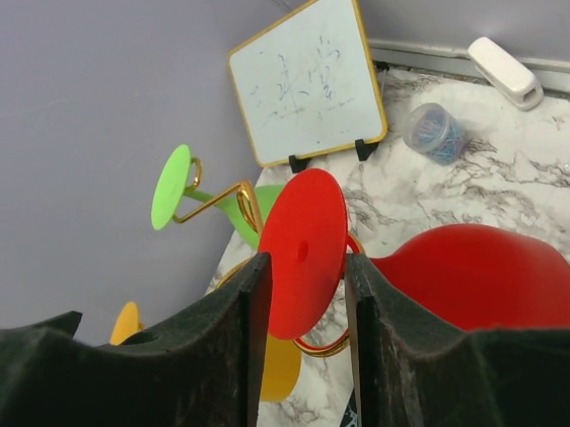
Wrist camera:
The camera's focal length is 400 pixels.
The white clip is the target; the vertical direction the small jar needs to travel in the image is up.
Direction to move the gripper sideways, away from the white clip: left.
